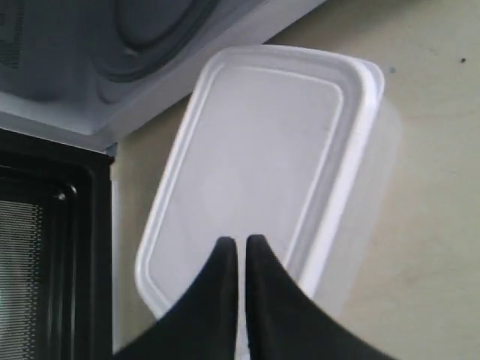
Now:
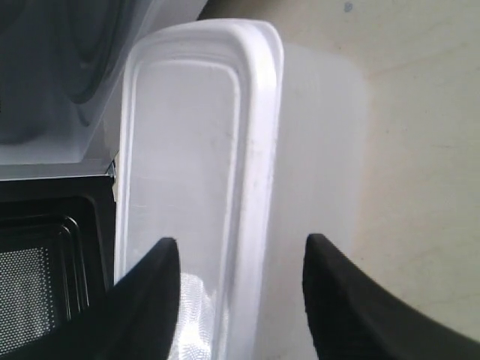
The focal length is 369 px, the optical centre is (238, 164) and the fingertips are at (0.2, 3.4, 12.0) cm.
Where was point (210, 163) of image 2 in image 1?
[300, 146]
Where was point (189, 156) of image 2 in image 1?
[274, 140]
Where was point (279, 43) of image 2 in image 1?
[381, 77]
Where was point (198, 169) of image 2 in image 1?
[284, 150]
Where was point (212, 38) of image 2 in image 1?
[320, 62]
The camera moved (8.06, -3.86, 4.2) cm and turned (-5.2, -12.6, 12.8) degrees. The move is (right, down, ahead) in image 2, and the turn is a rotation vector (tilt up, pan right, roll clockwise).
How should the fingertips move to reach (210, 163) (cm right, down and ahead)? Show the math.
Same point in image 1: (300, 146)
Lens distortion: small
Without the rotation = (300, 146) rotated by (5.2, 12.6, -12.8) degrees = (379, 86)
Disparity in x = 379 - 210 = 169 px
Pixels from centre = 379 - 238 = 141 px
Depth = (focal length * move right - pixels from centre * move ahead) / disparity = (369 * 8.06 - 141 * 4.2) / 169 = (2974.14 - 592.2) / 169 = 2381.94 / 169 = 14.1 cm
Right of the camera = (x - centre x) * depth / focal length = (210 - 238) * 14.1 / 369 = -1.1 cm
Down from the camera = (y - centre y) * depth / focal length = (163 - 164) * 14.1 / 369 = 0.0 cm
Offset = (right, down, depth) - fingertips = (-1.1, 0.0, 14.1) - (0.2, 3.4, 12.0) = (-1.3, -3.4, 2.1) cm
Between the fingers? no
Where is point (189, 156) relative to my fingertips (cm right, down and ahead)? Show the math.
Same point in image 1: (274, 140)
Lens distortion: small
Without the rotation = (274, 140) rotated by (5.2, 12.6, -12.8) degrees = (349, 87)
Disparity in x = 349 - 189 = 160 px
Pixels from centre = 349 - 238 = 111 px
Depth = (focal length * move right - pixels from centre * move ahead) / disparity = (369 * 8.06 - 111 * 4.2) / 160 = (2974.14 - 466.2) / 160 = 2507.94 / 160 = 15.7 cm
Right of the camera = (x - centre x) * depth / focal length = (189 - 238) * 15.7 / 369 = -2.1 cm
Down from the camera = (y - centre y) * depth / focal length = (156 - 164) * 15.7 / 369 = -0.3 cm
Offset = (right, down, depth) - fingertips = (-2.1, -0.3, 15.7) - (0.2, 3.4, 12.0) = (-2.3, -3.7, 3.7) cm
Between the fingers? no
